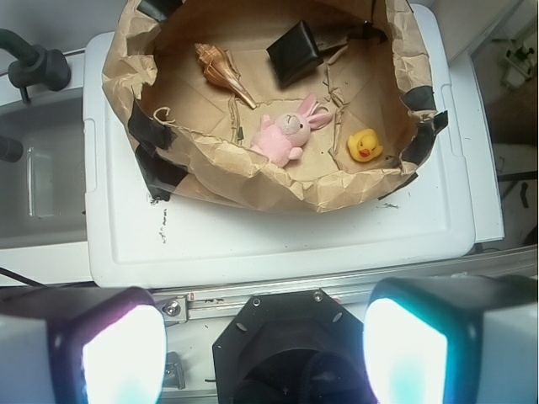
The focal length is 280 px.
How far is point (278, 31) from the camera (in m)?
0.303
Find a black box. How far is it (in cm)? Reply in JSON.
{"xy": [295, 52], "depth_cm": 27.5}
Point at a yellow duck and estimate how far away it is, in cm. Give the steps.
Position in the image: (364, 146)
Edges: (358, 132), (371, 161)
Apparent size = sqrt((371 - 358)^2 + (161 - 132)^2) = 32 px
Actual size ≈ 3.2 cm
Depth = focal length * actual size / apparent size = 280 * 3.2 / 32 = 28.0 cm
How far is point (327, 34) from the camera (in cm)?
28.9
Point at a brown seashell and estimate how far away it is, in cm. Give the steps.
Position in the image: (221, 71)
Edges: (212, 84), (234, 70)
Apparent size = sqrt((234 - 212)^2 + (84 - 70)^2) = 26 px
Actual size ≈ 2.8 cm
Depth = focal length * actual size / apparent size = 280 * 2.8 / 26 = 30.2 cm
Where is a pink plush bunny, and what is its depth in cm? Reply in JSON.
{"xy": [286, 135], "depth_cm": 27.1}
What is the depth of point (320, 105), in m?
0.301
